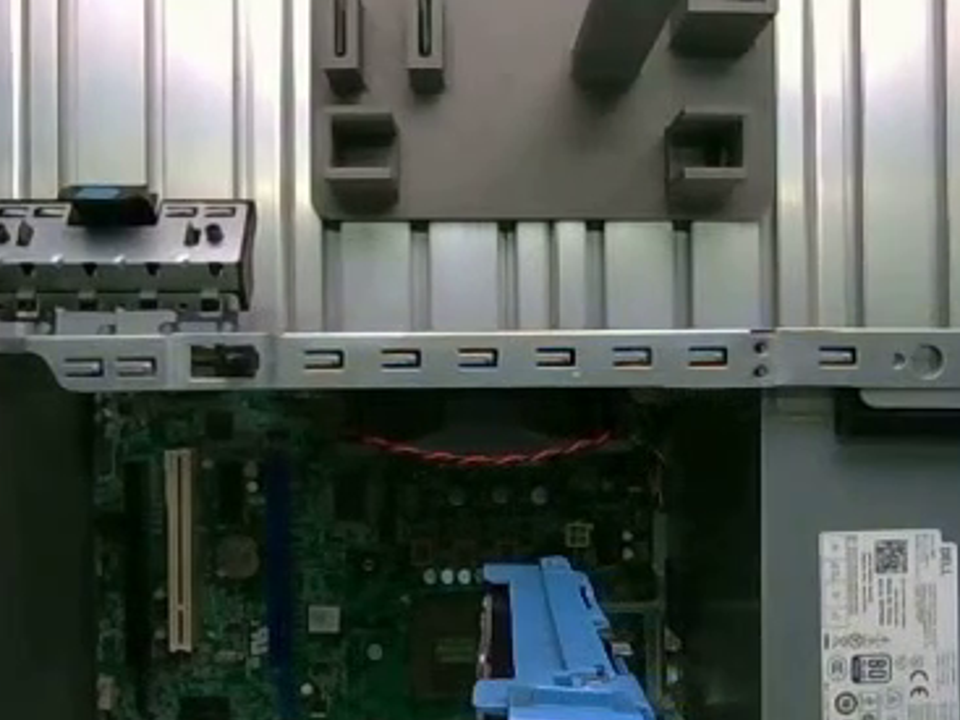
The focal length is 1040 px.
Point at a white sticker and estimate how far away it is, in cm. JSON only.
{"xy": [890, 582], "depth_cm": 31.3}
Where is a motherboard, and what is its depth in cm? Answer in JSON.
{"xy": [291, 556], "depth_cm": 44.8}
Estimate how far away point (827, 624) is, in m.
0.313
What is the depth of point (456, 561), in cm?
45.0
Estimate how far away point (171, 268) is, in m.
0.332
